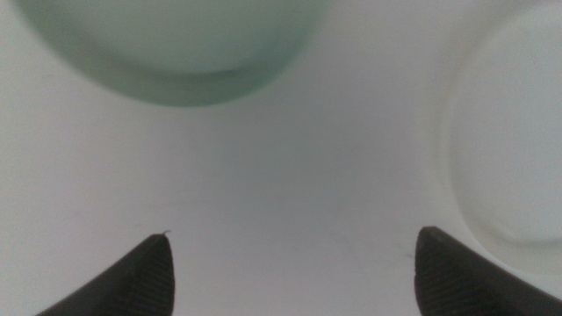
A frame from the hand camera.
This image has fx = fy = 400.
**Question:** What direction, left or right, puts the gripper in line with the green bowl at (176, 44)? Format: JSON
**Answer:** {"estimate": "left"}

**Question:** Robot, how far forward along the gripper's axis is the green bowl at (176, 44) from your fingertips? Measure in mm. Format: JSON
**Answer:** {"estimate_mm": 154}

